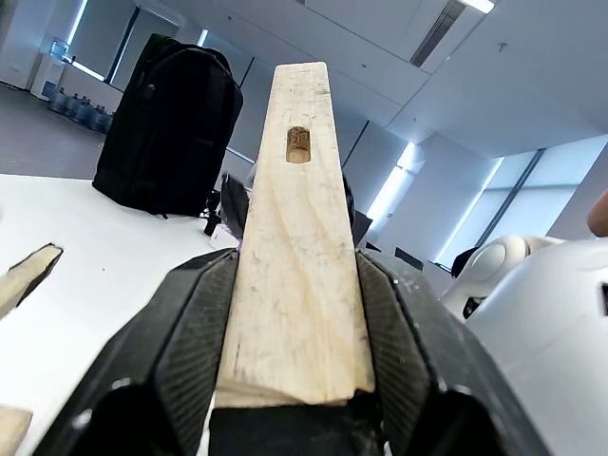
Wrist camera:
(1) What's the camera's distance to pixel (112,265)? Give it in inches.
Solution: roughly 18.0 inches
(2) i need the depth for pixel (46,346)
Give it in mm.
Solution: roughly 277 millimeters
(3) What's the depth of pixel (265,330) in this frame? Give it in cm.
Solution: roughly 7.8 centimeters
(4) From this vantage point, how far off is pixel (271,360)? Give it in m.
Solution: roughly 0.074 meters
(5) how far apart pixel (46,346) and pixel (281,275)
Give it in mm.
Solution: roughly 320 millimeters
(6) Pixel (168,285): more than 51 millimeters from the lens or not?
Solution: yep
